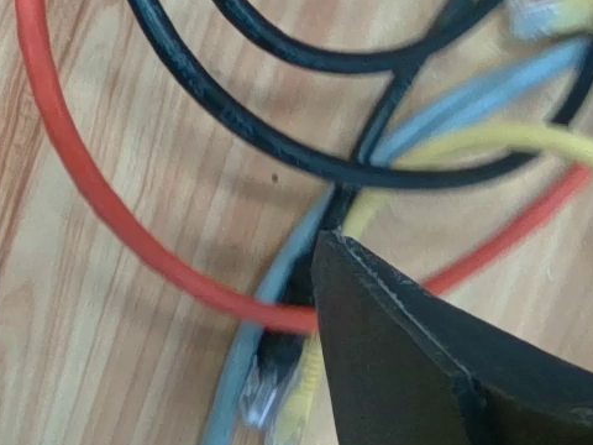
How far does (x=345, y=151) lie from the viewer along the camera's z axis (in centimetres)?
21.4

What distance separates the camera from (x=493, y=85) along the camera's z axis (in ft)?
0.72

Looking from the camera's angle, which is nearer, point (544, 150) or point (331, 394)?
point (331, 394)

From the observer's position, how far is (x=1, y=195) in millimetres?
185

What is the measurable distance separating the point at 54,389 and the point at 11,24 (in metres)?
0.10

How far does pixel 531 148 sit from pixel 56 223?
0.12 meters

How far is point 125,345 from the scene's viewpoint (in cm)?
20.8

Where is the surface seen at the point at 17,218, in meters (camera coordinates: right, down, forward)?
(-0.068, -0.001, 0.188)

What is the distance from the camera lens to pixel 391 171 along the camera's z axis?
201mm

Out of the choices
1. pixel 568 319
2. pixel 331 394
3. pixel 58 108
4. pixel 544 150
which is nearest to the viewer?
pixel 331 394

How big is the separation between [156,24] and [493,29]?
10.2 cm

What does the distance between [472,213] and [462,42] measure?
0.155ft

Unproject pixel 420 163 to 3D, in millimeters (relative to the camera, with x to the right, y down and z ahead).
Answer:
(31, -16, 216)

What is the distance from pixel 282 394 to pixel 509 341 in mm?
133

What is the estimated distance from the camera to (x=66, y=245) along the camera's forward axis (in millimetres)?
194

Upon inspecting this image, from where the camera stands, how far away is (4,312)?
194mm

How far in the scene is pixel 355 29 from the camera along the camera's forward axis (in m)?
0.20

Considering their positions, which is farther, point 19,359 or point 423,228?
point 423,228

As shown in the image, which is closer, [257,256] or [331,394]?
[331,394]

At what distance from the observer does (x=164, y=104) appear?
19.3cm

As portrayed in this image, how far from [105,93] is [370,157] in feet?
0.23

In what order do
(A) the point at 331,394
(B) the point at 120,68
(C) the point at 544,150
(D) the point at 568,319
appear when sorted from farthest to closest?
(D) the point at 568,319 → (C) the point at 544,150 → (B) the point at 120,68 → (A) the point at 331,394

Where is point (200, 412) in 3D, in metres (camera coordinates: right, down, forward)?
(-0.027, 0.052, 0.221)
